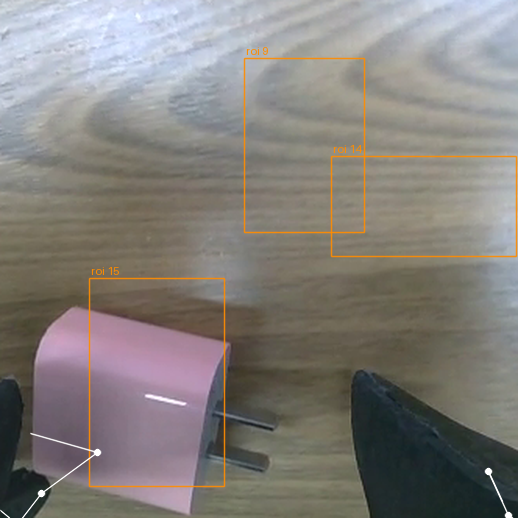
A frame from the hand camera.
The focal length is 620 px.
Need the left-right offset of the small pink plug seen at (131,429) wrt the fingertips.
Left 1.2 cm.
